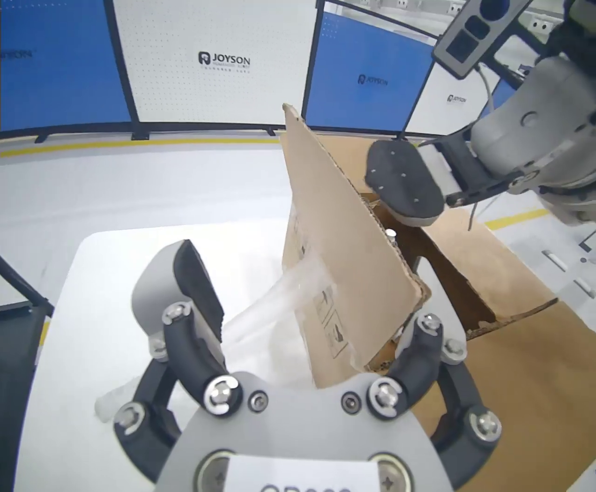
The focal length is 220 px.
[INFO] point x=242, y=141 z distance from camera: 2.10 metres
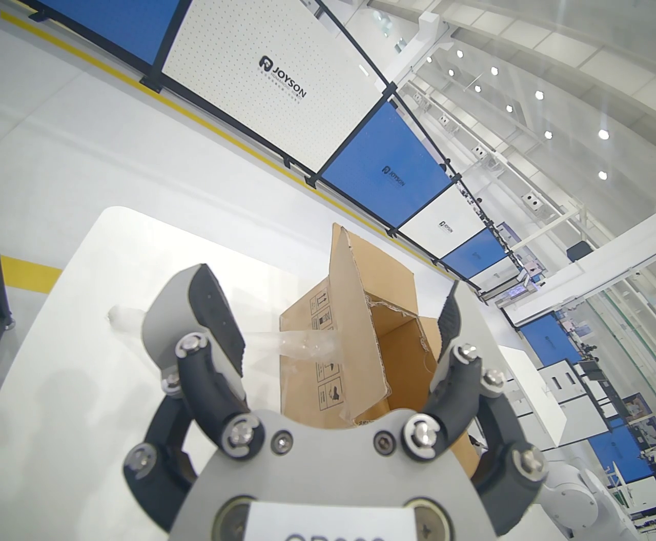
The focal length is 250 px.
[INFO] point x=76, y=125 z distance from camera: 1.07 metres
